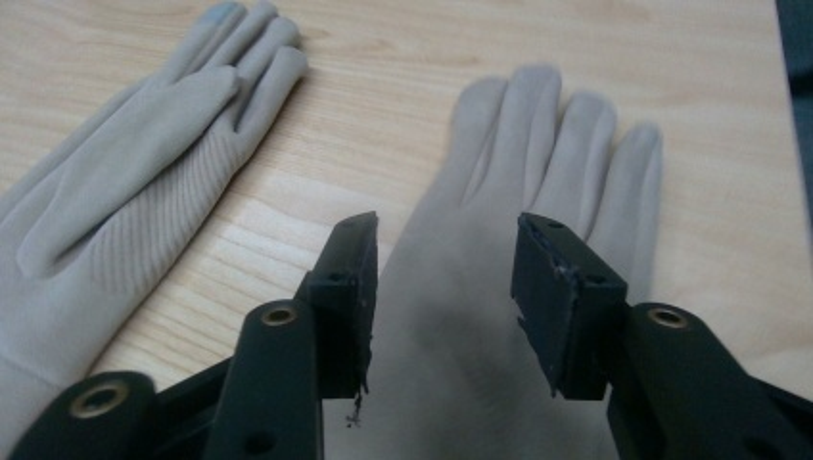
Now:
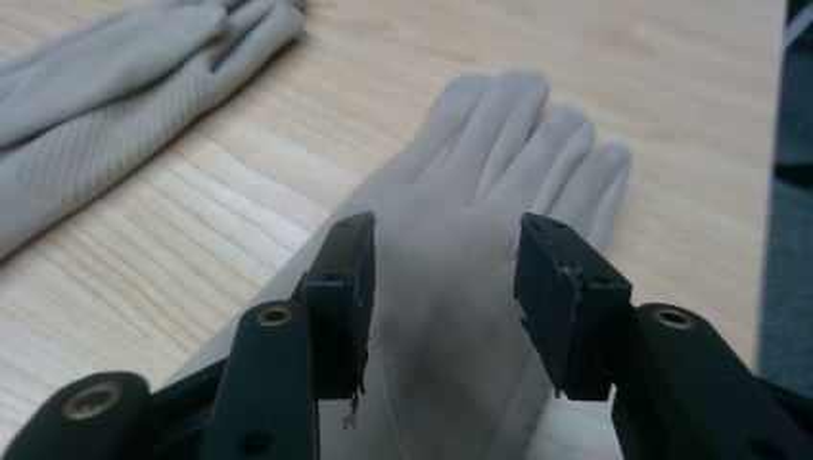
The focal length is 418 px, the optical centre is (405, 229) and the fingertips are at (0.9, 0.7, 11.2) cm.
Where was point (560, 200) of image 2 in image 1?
[607, 193]
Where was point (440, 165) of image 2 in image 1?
[483, 180]
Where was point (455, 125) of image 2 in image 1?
[483, 134]
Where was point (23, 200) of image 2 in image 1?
[102, 300]
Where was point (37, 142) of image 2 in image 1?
[96, 239]
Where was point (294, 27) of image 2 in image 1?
[299, 68]
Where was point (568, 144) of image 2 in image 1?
[596, 132]
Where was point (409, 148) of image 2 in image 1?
[446, 167]
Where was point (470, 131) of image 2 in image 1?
[502, 139]
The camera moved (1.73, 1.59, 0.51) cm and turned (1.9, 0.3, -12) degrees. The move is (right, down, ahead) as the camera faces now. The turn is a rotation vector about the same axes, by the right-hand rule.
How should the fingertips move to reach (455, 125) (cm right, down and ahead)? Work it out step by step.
Same point in image 1: (483, 134)
Lens distortion: small
Without the rotation = (483, 134) rotated by (-1.9, -0.3, 12) degrees = (497, 166)
Shift in x = 497 - 455 = 42 px
Pixels from centre = 497 - 405 = 92 px
Depth = (focal length * move right - pixels from centre * move ahead) / shift = (418 * 1.73 - 92 * 0.51) / 42 = (723.14 - 46.92) / 42 = 676.22 / 42 = 16.1 cm
Right of the camera = (x - centre x) * depth / focal length = (455 - 405) * 16.1 / 418 = 1.9 cm
Down from the camera = (y - centre y) * depth / focal length = (125 - 229) * 16.1 / 418 = -4.0 cm
From the fingertips = (right, down, depth) - fingertips = (1.9, -4.0, 16.1) - (0.9, 0.7, 11.2) = (1.0, -4.7, 4.9) cm
Between the fingers? no
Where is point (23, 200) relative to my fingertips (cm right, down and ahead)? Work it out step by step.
Same point in image 1: (102, 300)
Lens distortion: small
Without the rotation = (102, 300) rotated by (-1.9, -0.3, 12) degrees = (88, 249)
Shift in x = 88 - 23 = 65 px
Pixels from centre = 88 - 405 = -317 px
Depth = (focal length * move right - pixels from centre * move ahead) / shift = (418 * 1.73 - (-317) * 0.51) / 65 = (723.14 - (-161.67)) / 65 = 884.81 / 65 = 13.6 cm
Right of the camera = (x - centre x) * depth / focal length = (23 - 405) * 13.6 / 418 = -12.4 cm
Down from the camera = (y - centre y) * depth / focal length = (200 - 229) * 13.6 / 418 = -0.9 cm
From the fingertips = (right, down, depth) - fingertips = (-12.4, -0.9, 13.6) - (0.9, 0.7, 11.2) = (-13.3, -1.6, 2.4) cm
Between the fingers? no
